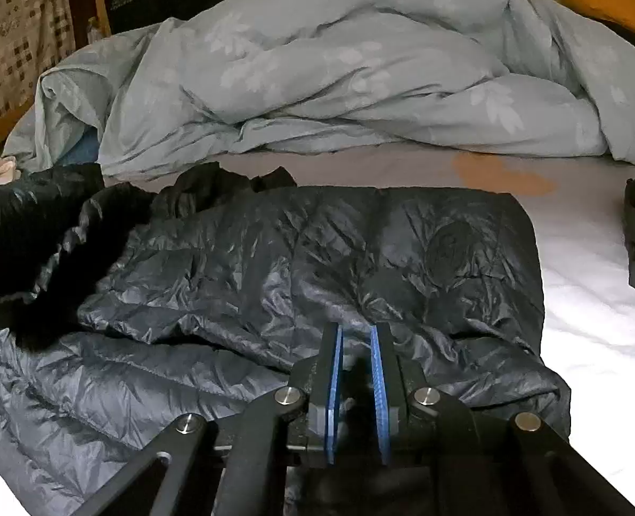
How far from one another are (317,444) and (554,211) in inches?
12.76

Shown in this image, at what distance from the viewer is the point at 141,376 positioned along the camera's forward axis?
149 millimetres

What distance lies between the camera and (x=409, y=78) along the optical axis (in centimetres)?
35.3

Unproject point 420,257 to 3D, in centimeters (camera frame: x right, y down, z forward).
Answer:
(6.6, 0.0, 20.4)

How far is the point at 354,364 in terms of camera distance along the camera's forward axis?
141mm

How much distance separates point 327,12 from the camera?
43.3 centimetres

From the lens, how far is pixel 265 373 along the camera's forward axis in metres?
0.15

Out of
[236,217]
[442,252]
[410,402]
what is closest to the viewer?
[410,402]

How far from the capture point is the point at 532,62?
1.306ft

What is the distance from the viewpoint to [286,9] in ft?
1.43

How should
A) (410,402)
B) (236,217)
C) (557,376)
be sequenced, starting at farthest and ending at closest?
(236,217) → (557,376) → (410,402)

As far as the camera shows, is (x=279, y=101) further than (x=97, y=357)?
Yes

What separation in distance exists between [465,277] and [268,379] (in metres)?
0.12

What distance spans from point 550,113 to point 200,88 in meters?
0.53

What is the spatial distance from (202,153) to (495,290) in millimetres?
474

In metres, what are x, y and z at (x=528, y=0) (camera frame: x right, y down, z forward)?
(0.366, -0.472, 0.361)

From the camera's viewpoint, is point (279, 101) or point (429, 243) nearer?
point (429, 243)

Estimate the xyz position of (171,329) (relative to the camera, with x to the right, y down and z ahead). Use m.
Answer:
(-0.086, 0.042, 0.177)

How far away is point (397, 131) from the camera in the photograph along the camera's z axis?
40.0 cm

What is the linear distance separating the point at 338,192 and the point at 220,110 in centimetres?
33.6

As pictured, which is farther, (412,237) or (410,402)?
(412,237)

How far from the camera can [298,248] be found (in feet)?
0.69

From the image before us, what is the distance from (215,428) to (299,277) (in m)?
0.12
